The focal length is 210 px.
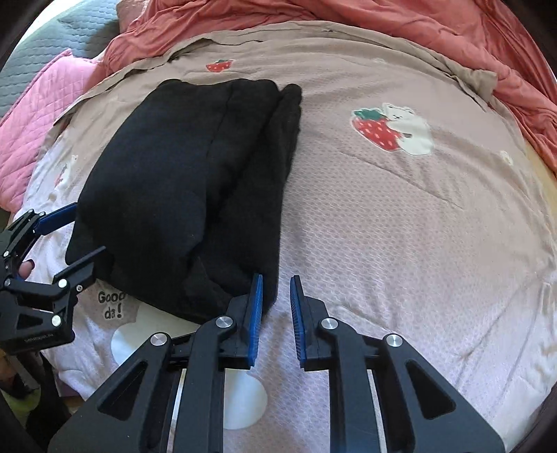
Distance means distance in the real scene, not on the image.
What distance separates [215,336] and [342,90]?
28.9 cm

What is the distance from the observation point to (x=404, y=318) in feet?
0.396

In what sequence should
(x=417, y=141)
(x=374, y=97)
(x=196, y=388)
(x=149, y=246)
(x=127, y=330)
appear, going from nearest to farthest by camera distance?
(x=196, y=388) < (x=149, y=246) < (x=127, y=330) < (x=417, y=141) < (x=374, y=97)

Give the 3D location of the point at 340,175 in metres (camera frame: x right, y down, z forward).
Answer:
(0.055, -0.046, 0.174)

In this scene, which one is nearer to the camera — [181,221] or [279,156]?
[181,221]

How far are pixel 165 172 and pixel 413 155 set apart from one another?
0.720 ft

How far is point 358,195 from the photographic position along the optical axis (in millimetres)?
164

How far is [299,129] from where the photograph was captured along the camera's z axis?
20.1 centimetres

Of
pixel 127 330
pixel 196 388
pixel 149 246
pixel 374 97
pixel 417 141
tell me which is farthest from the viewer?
pixel 374 97

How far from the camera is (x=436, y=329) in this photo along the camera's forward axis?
0.112 meters

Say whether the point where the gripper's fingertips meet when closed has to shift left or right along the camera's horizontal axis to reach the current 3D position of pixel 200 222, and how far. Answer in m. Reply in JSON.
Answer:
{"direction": "left", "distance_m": 0.048}

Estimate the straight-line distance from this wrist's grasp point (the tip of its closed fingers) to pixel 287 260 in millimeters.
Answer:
26

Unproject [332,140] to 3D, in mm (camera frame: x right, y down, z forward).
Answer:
(55, -86, 191)

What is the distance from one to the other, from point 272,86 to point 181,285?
0.179 meters

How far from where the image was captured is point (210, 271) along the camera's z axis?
12.9cm

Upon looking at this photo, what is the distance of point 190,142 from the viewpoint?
0.147 meters

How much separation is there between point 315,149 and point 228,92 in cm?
10.0

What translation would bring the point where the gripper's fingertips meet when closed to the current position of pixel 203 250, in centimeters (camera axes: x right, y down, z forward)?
(-4.8, -2.3, 0.2)

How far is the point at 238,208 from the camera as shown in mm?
143

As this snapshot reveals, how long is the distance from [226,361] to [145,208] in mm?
104

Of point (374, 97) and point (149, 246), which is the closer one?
point (149, 246)

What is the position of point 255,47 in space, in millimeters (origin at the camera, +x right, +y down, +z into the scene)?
(-43, -360, 308)

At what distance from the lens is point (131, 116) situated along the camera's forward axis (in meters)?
0.177

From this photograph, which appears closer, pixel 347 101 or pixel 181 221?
pixel 181 221

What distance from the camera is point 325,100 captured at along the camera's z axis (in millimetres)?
219

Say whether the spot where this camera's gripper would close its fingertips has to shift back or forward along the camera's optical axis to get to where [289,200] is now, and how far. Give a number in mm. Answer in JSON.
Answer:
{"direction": "forward", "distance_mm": 42}

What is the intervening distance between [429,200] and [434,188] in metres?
0.018
